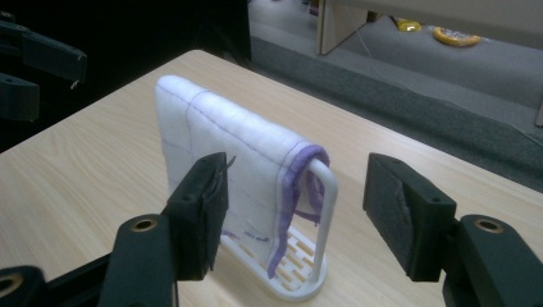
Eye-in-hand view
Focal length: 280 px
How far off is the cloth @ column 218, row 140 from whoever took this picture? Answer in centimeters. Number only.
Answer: 18.0
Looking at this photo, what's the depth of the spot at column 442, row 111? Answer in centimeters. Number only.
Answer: 135.2
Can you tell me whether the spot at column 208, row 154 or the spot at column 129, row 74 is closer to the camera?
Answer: spot at column 208, row 154
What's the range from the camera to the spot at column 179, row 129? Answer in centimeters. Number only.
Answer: 20.6
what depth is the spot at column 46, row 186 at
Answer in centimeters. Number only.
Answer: 40.3
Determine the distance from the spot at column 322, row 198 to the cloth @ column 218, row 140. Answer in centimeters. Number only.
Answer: 7.6
